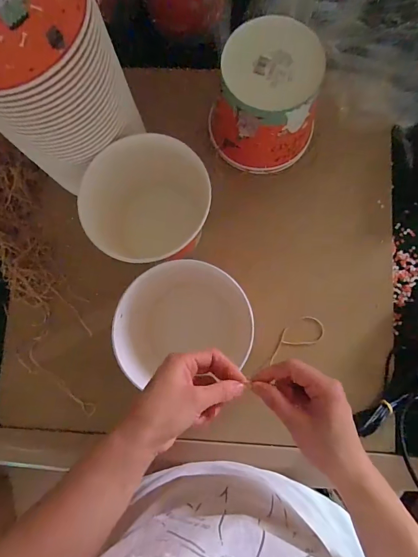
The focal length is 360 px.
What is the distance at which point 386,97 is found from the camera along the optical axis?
0.567 meters

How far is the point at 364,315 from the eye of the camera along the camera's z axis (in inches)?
21.99

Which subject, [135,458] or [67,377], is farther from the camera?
[67,377]

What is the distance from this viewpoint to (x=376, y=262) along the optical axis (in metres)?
0.562

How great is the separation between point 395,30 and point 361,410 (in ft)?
1.924

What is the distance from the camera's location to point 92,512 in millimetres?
291

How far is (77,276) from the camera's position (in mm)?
560

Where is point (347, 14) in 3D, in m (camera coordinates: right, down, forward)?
(0.217, -0.416, 0.562)

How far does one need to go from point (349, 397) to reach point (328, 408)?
264 mm

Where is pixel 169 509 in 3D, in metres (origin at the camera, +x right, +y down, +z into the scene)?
(-0.038, 0.221, 0.342)

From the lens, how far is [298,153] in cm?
56.9

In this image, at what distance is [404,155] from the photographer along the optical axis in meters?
0.573

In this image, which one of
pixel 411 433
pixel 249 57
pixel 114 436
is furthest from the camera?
pixel 411 433

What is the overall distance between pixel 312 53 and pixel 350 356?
0.428 meters

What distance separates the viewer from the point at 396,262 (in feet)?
1.860

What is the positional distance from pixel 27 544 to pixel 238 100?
50.2 centimetres

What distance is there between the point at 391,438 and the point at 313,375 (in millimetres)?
287

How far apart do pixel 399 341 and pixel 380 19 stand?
1.644ft

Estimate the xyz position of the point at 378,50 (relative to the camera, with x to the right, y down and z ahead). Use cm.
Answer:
(26.7, -35.9, 56.2)

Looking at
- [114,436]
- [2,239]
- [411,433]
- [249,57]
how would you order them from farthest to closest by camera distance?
[2,239]
[411,433]
[249,57]
[114,436]

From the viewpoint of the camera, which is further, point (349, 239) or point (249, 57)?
point (349, 239)

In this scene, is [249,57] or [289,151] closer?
[249,57]

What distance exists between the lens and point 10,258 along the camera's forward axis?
0.556 m
